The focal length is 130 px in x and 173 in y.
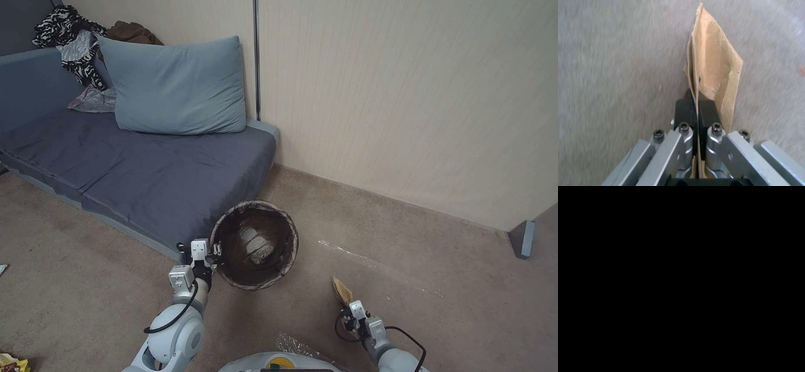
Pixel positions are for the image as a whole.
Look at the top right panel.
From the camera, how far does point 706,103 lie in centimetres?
11.8

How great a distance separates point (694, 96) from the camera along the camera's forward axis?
12.6 centimetres

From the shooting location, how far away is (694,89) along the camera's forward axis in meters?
0.130

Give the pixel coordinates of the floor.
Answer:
(609, 77)

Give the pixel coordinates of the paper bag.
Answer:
(714, 67)
